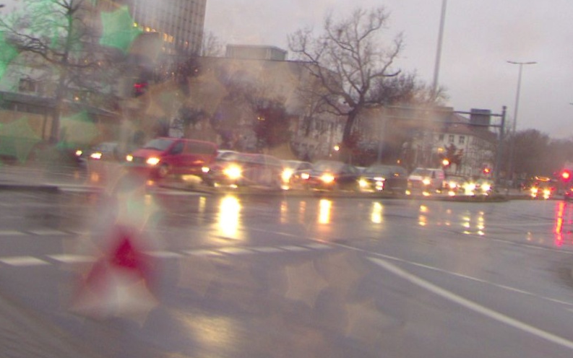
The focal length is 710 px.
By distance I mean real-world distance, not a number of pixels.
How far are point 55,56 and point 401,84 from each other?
45018 mm

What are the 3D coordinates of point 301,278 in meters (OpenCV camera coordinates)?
(0.17, 1.21, 9.17)

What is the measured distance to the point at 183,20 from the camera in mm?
3688

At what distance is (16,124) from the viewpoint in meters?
55.7

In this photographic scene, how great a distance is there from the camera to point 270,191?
26172 mm

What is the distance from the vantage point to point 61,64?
48.9 m

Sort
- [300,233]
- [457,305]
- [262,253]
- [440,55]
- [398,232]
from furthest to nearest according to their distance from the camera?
[440,55]
[398,232]
[300,233]
[262,253]
[457,305]

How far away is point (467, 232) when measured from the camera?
18607 millimetres

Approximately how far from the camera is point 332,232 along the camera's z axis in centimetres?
1477

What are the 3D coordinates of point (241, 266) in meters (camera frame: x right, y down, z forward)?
(-0.60, 1.10, 9.31)

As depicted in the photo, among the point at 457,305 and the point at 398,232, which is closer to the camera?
the point at 457,305

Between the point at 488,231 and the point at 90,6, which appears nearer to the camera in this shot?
the point at 488,231

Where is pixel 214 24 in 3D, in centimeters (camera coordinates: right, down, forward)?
(-39, -79, 374)

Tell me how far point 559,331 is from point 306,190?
22321mm

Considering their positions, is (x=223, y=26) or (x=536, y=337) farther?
(x=536, y=337)

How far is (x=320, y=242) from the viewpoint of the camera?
501 inches

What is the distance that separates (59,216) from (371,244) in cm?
1022

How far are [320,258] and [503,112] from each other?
186ft

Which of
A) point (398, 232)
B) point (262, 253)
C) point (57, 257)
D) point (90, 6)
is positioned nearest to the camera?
point (57, 257)

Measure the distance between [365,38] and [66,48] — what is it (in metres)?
41.8

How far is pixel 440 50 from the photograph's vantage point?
4024cm

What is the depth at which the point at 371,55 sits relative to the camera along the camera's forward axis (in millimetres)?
77029

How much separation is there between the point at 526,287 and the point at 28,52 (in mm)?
40399
